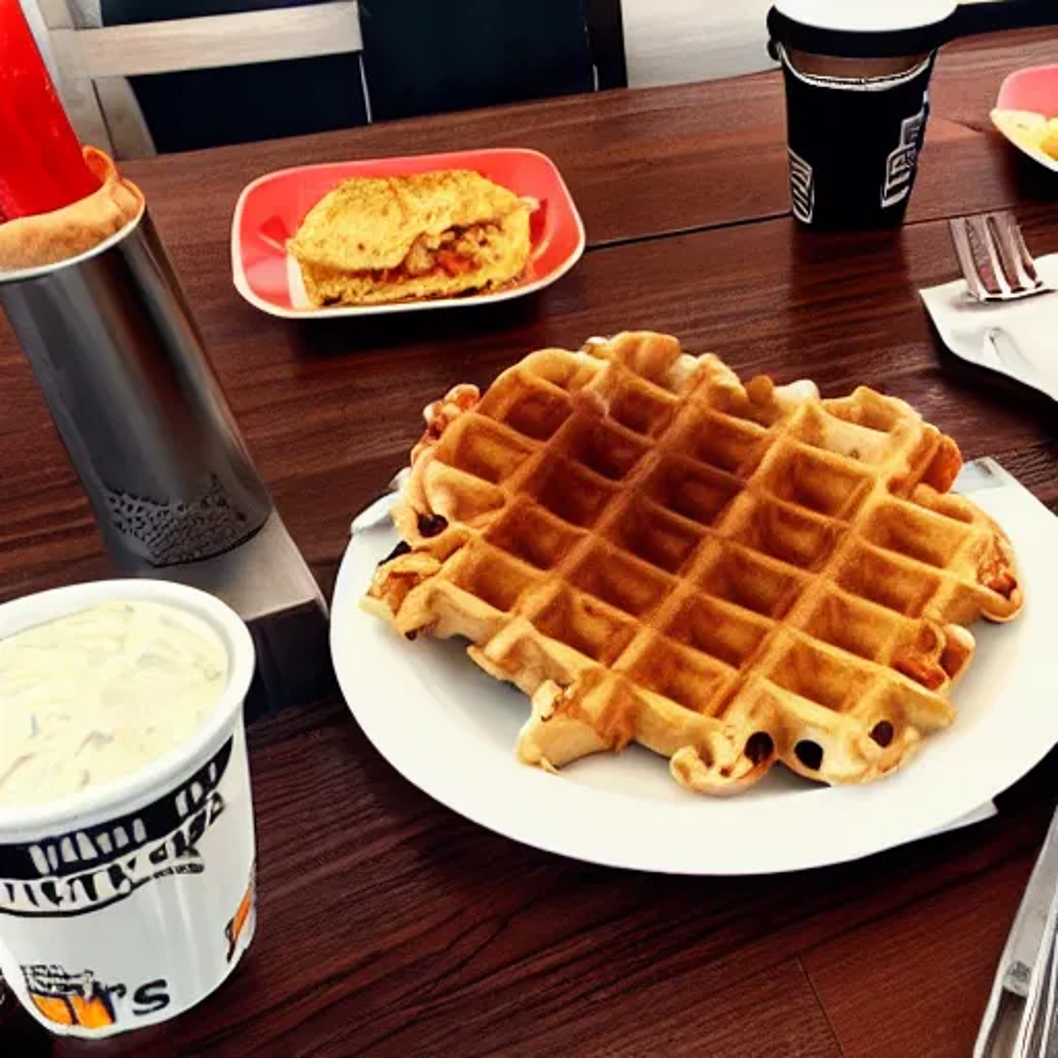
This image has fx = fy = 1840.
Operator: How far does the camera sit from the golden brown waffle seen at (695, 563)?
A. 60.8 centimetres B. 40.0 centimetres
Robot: A
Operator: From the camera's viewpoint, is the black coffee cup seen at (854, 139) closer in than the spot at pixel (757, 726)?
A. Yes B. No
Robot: B
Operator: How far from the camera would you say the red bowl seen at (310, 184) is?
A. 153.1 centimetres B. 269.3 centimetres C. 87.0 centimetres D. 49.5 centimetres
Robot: C
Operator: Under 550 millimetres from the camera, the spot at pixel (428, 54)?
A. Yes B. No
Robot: B
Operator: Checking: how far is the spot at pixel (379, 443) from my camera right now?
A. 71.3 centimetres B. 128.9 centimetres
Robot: A
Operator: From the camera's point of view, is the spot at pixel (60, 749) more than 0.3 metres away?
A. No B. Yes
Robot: B
